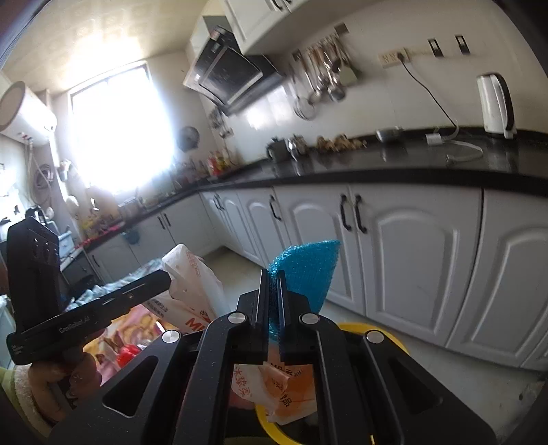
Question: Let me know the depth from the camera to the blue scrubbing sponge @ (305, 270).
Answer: 12.8 centimetres.

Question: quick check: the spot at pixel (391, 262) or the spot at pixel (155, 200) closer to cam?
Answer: The spot at pixel (391, 262).

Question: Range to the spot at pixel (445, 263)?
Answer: 41.3 centimetres.

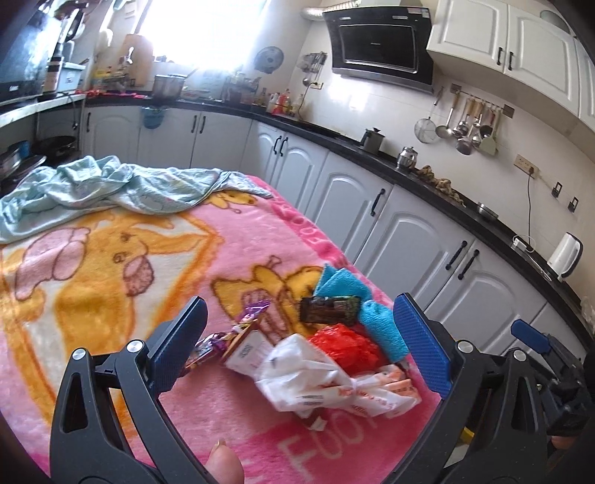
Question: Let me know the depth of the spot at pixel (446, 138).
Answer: 108.1 centimetres.

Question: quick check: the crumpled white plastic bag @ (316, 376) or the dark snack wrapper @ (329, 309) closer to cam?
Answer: The crumpled white plastic bag.

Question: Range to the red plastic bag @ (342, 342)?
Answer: 21.6 centimetres.

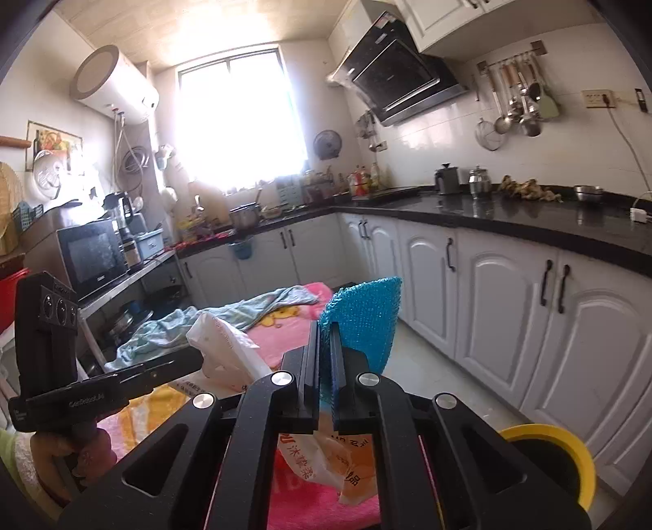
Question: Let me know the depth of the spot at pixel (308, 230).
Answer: 189.4 centimetres.

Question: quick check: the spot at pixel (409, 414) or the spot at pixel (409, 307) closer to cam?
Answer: The spot at pixel (409, 414).

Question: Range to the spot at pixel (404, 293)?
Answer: 127.9 centimetres.

